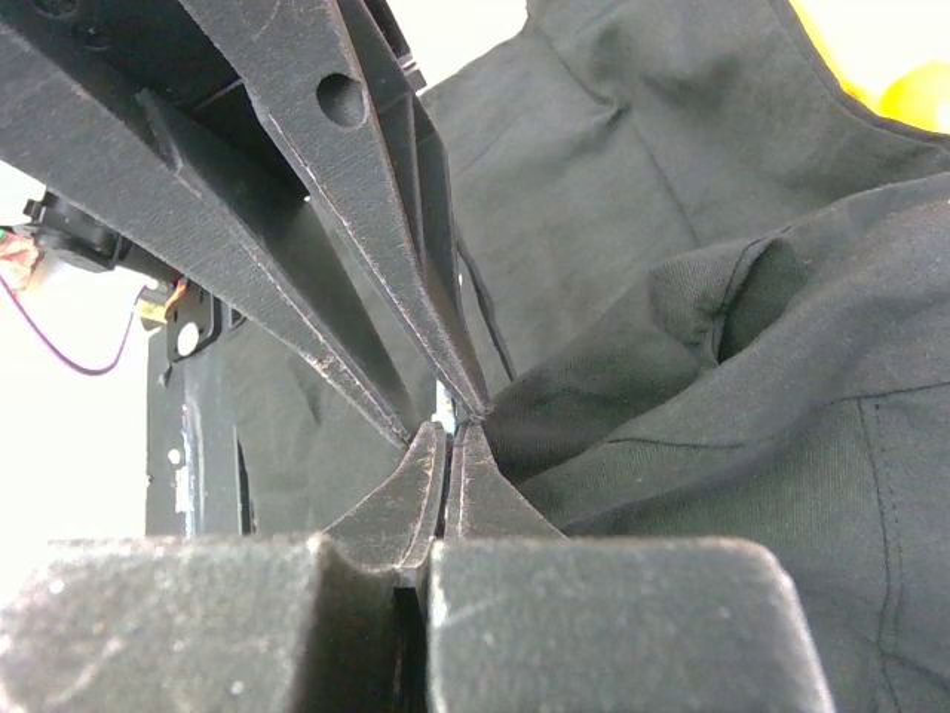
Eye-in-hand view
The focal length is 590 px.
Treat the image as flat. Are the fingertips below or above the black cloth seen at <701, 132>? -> Below.
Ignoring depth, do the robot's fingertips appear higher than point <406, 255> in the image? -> No.
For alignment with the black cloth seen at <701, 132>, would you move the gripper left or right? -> Right.
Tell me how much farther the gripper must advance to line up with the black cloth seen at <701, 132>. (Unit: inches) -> 6.7 inches.
